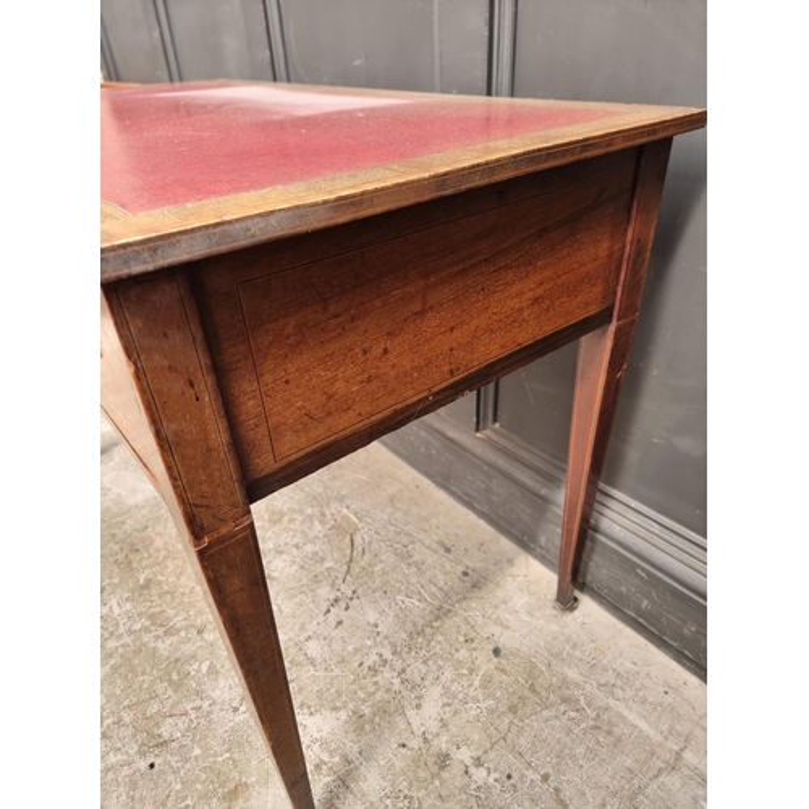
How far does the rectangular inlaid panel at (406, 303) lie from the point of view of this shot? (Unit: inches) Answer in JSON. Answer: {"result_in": 26.9}
